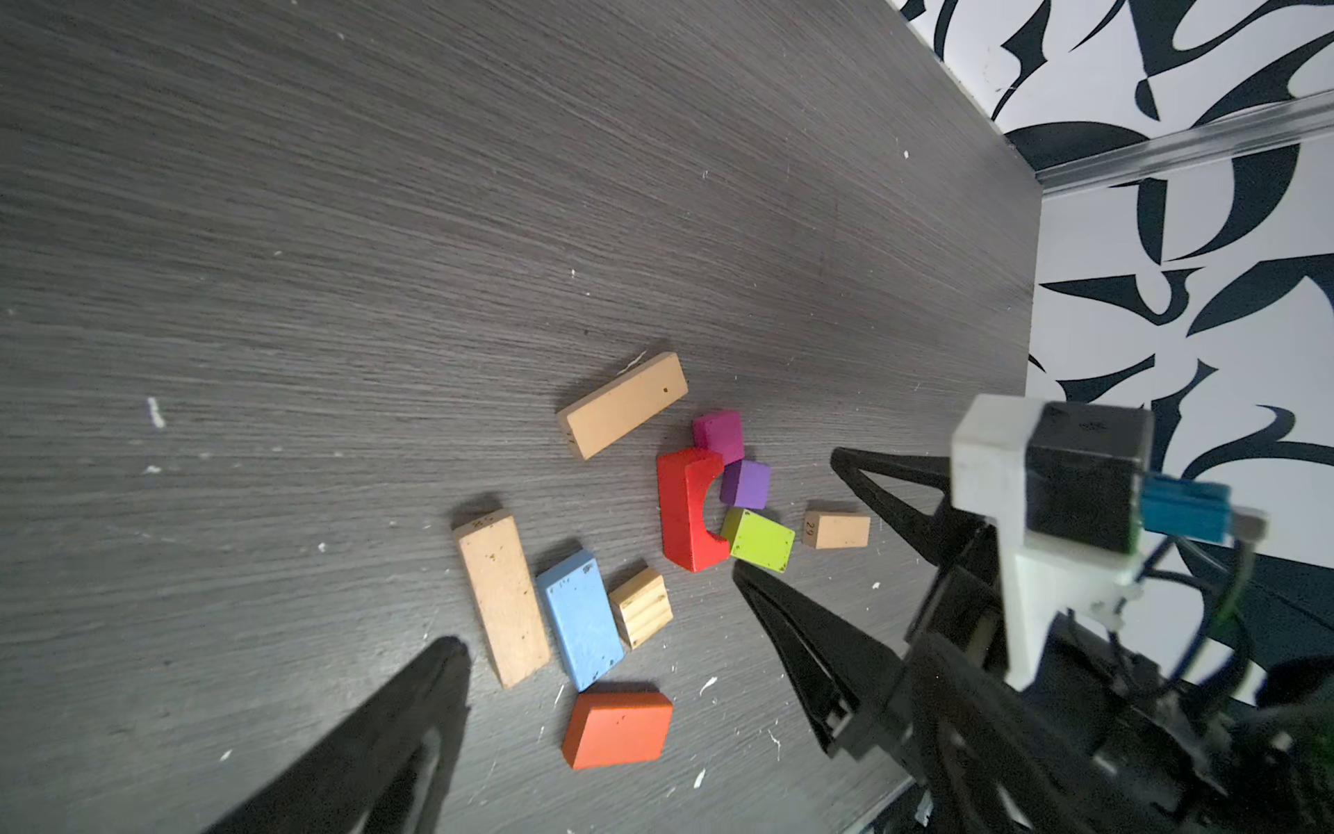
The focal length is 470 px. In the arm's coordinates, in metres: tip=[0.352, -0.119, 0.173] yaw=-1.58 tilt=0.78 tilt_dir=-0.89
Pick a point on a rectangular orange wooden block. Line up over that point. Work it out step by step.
Rectangular orange wooden block: at (618, 725)
Spot straight below the gripper: (475, 515)
Error right in the picture ≈ 0.074 m
Error up in the picture ≈ -0.119 m
Picture right, in the arm's axes = (cos(yaw), sin(yaw)) = (cos(-1.58), sin(-1.58)) = (-0.009, -1.000)
Picture up, in the arm's axes = (-sin(yaw), cos(yaw)) = (1.000, -0.009)
Move = error right * picture right + error up * picture up = 0.074 * (-0.009, -1.000) + (-0.119) * (1.000, -0.009) = (-0.120, -0.073) m
Target = tip + move = (0.352, -0.119) + (-0.120, -0.073) = (0.232, -0.192) m
Length of the move = sqrt((-0.120)^2 + (-0.073)^2) = 0.140 m
Lined up to begin with (within 0.02 m)? 0.140 >= 0.02, so no
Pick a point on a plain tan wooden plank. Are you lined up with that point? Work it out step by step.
Plain tan wooden plank: at (488, 536)
Spot straight below the gripper: (475, 515)
Error right in the picture ≈ 0.004 m
Error up in the picture ≈ -0.008 m
Picture right, in the arm's axes = (cos(yaw), sin(yaw)) = (cos(-1.58), sin(-1.58)) = (-0.009, -1.000)
Picture up, in the arm's axes = (-sin(yaw), cos(yaw)) = (1.000, -0.009)
Move = error right * picture right + error up * picture up = 0.004 * (-0.009, -1.000) + (-0.008) * (1.000, -0.009) = (-0.008, -0.004) m
Target = tip + move = (0.352, -0.119) + (-0.008, -0.004) = (0.344, -0.123) m
Length of the move = sqrt((-0.008)^2 + (-0.004)^2) = 0.009 m
Lined up (within 0.02 m)? 0.009 < 0.02, so yes
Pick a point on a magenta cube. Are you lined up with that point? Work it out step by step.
Magenta cube: at (715, 427)
Spot straight below the gripper: (475, 515)
Error right in the picture ≈ 0.140 m
Error up in the picture ≈ 0.034 m
Picture right, in the arm's axes = (cos(yaw), sin(yaw)) = (cos(-1.58), sin(-1.58)) = (-0.009, -1.000)
Picture up, in the arm's axes = (-sin(yaw), cos(yaw)) = (1.000, -0.009)
Move = error right * picture right + error up * picture up = 0.140 * (-0.009, -1.000) + 0.034 * (1.000, -0.009) = (0.033, -0.140) m
Target = tip + move = (0.352, -0.119) + (0.033, -0.140) = (0.385, -0.259) m
Length of the move = sqrt(0.033^2 + (-0.140)^2) = 0.144 m
Lined up (within 0.02 m)? 0.144 >= 0.02, so no
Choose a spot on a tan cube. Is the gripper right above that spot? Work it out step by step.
Tan cube: at (641, 609)
Spot straight below the gripper: (475, 515)
Error right in the picture ≈ 0.088 m
Error up in the picture ≈ -0.062 m
Picture right, in the arm's axes = (cos(yaw), sin(yaw)) = (cos(-1.58), sin(-1.58)) = (-0.009, -1.000)
Picture up, in the arm's axes = (-sin(yaw), cos(yaw)) = (1.000, -0.009)
Move = error right * picture right + error up * picture up = 0.088 * (-0.009, -1.000) + (-0.062) * (1.000, -0.009) = (-0.063, -0.087) m
Target = tip + move = (0.352, -0.119) + (-0.063, -0.087) = (0.289, -0.206) m
Length of the move = sqrt((-0.063)^2 + (-0.087)^2) = 0.107 m
Lined up (within 0.02 m)? 0.107 >= 0.02, so no
